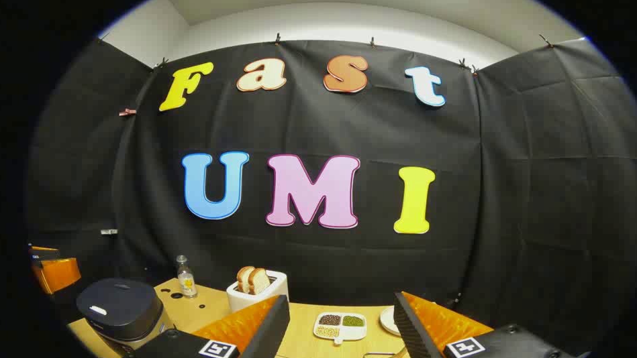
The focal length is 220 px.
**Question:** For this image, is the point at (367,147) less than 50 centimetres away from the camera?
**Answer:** no

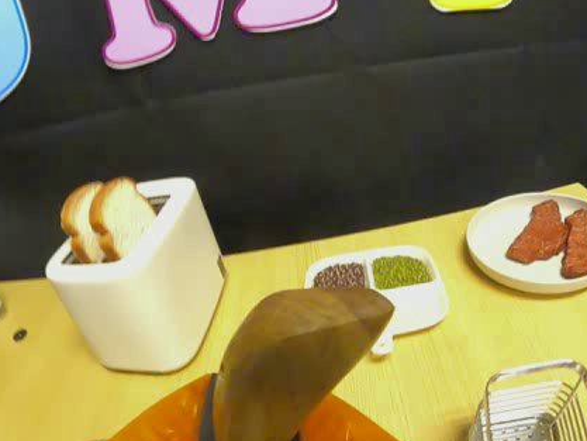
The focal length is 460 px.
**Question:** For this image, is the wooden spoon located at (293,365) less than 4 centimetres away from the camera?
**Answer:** no

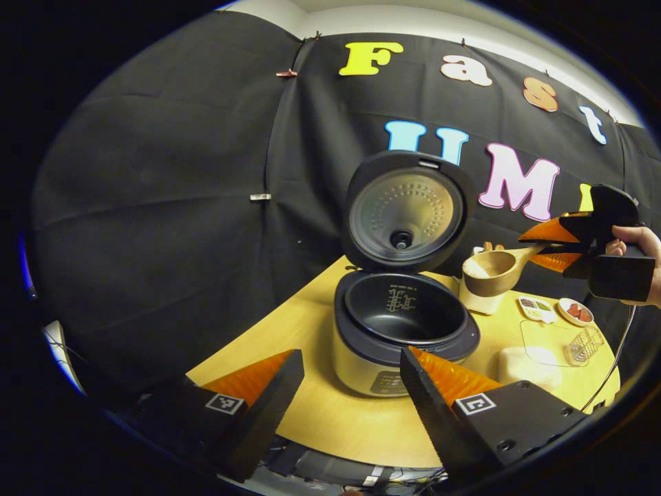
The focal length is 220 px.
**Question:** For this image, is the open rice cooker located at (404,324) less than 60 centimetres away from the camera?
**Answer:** yes

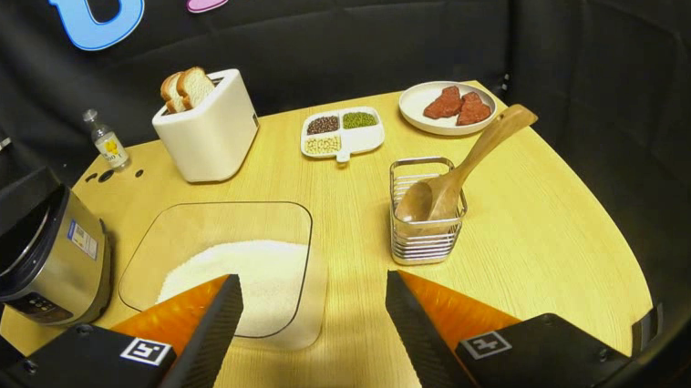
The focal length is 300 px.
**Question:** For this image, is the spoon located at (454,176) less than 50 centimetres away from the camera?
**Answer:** yes

